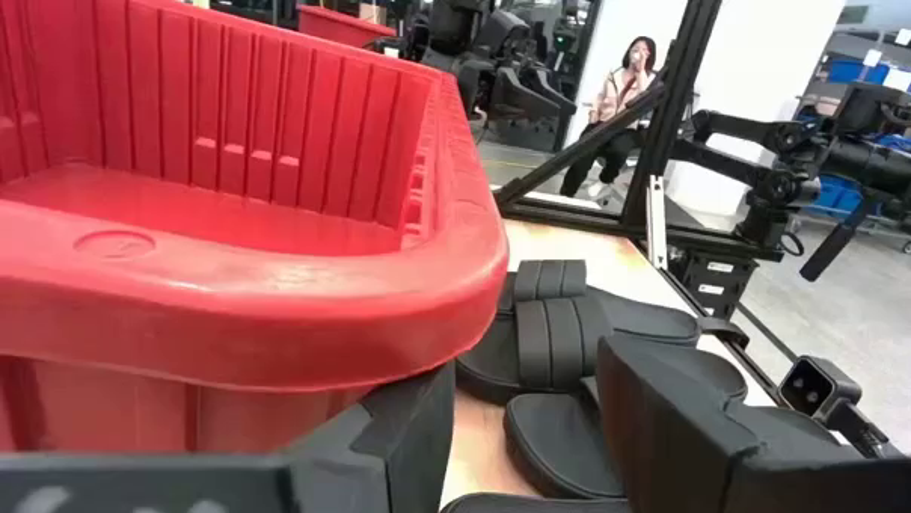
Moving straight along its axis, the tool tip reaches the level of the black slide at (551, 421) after 17.8 centimetres.
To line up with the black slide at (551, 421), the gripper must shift right.
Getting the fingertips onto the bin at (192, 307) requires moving 5.2 centimetres to the left, 2.7 centimetres up and 3.2 centimetres back.
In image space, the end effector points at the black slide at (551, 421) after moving down.
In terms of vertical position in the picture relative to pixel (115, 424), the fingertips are further up.
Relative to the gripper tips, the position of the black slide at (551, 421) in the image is lower.
